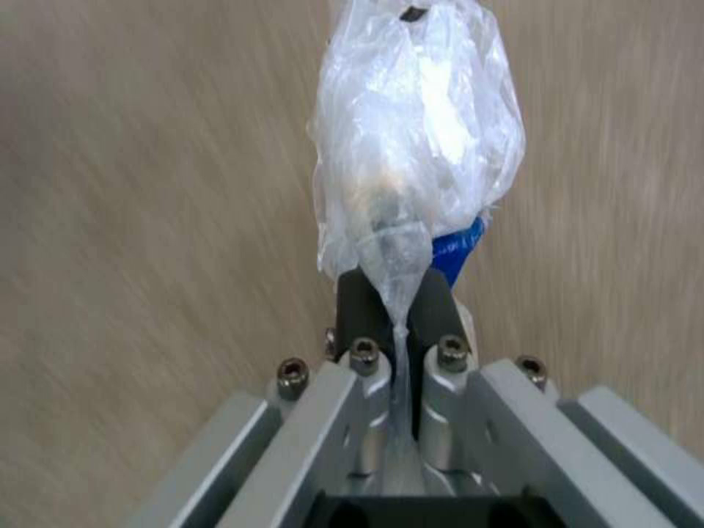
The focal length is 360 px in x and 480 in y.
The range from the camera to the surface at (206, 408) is 25.3 cm.
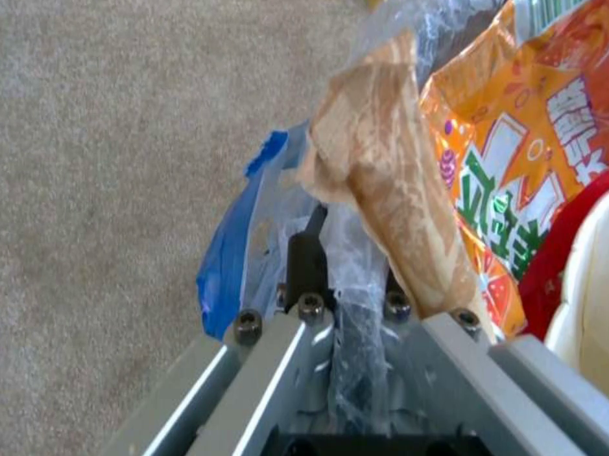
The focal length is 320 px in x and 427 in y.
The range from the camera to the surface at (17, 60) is 36.8 cm.
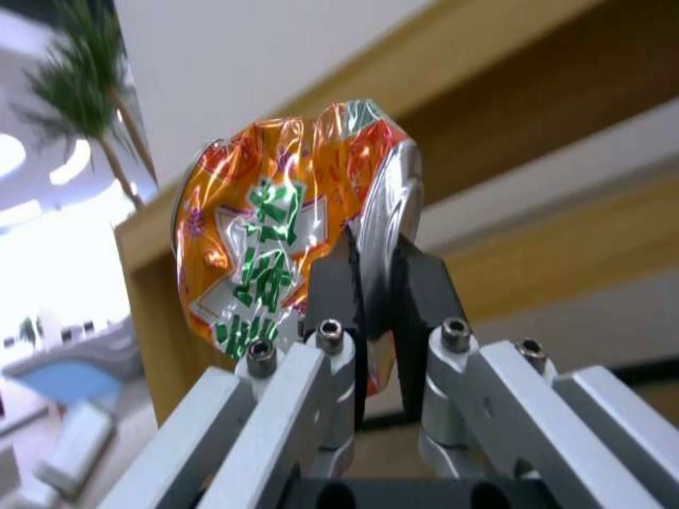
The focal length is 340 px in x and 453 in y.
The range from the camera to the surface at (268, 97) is 130.5 cm.
